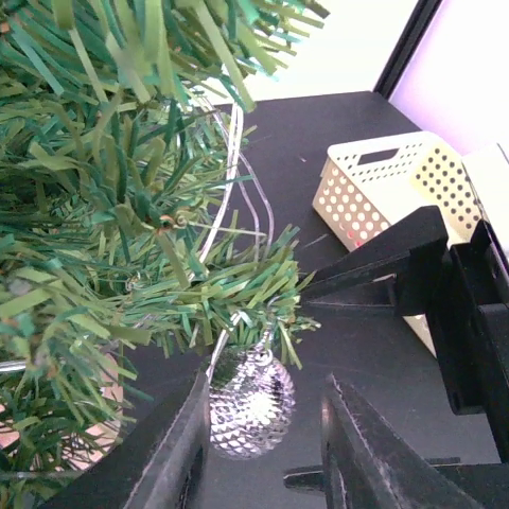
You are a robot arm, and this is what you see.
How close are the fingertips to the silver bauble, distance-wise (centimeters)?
7.5
